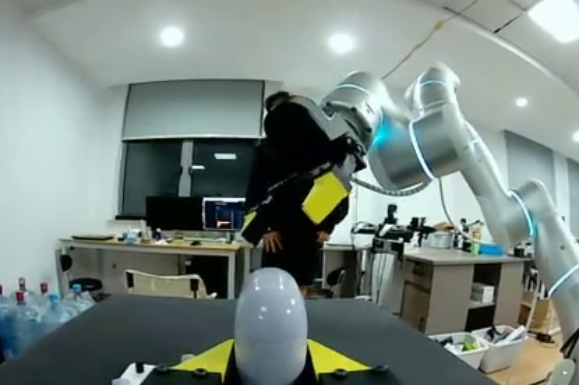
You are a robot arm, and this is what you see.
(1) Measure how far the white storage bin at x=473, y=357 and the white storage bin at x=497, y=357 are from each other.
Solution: 18.7 cm
